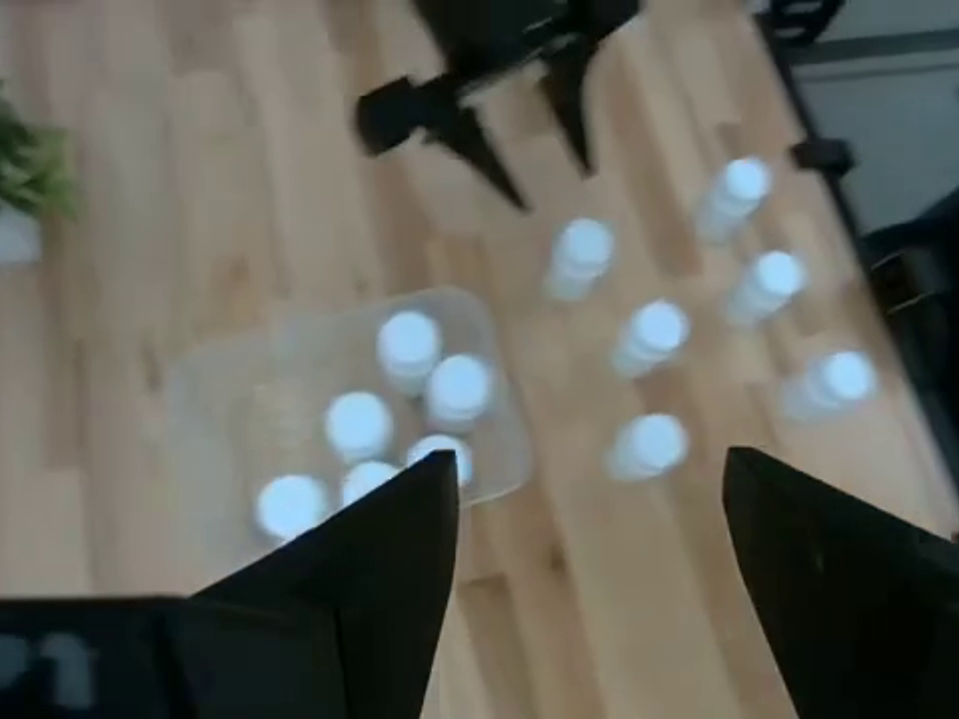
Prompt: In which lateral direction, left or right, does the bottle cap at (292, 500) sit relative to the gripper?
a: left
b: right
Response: a: left

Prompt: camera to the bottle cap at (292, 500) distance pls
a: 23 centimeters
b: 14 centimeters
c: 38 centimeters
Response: c: 38 centimeters

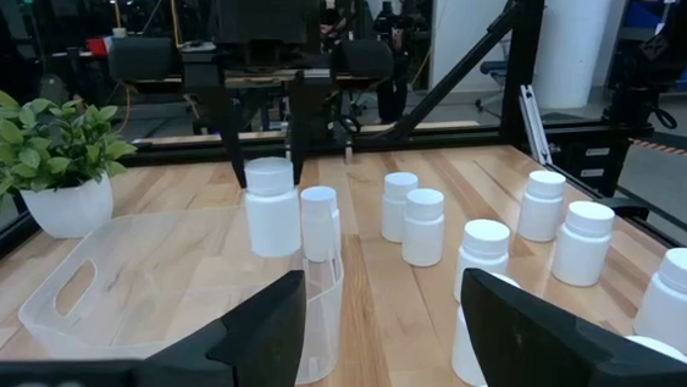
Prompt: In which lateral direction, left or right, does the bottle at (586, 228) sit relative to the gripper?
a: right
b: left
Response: a: right

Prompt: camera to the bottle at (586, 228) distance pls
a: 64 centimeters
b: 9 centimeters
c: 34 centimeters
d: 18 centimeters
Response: c: 34 centimeters

